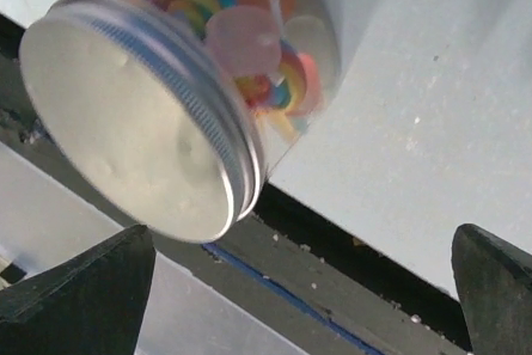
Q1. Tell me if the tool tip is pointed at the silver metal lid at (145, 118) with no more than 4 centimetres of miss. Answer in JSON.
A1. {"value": false}

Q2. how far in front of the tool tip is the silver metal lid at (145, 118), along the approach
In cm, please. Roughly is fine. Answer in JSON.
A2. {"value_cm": 2}

